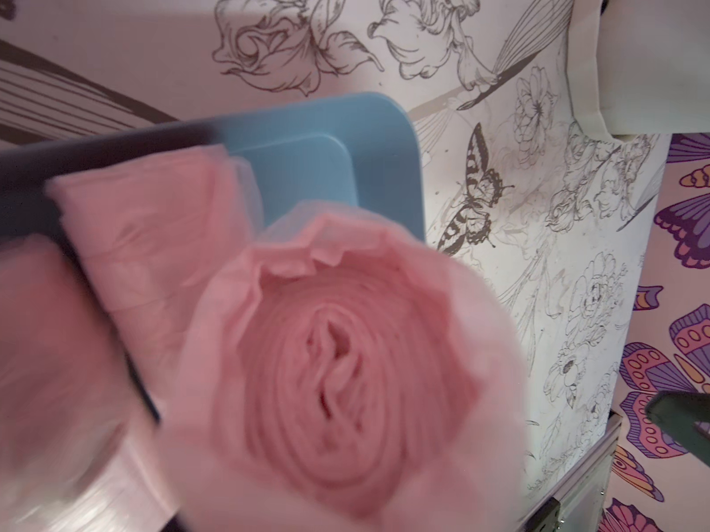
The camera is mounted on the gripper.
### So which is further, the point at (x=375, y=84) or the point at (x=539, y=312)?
the point at (x=539, y=312)

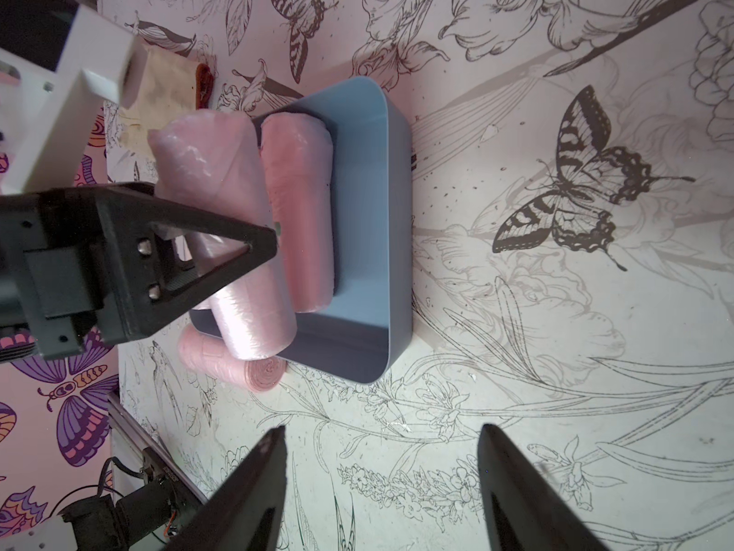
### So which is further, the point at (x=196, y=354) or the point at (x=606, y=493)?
the point at (x=196, y=354)

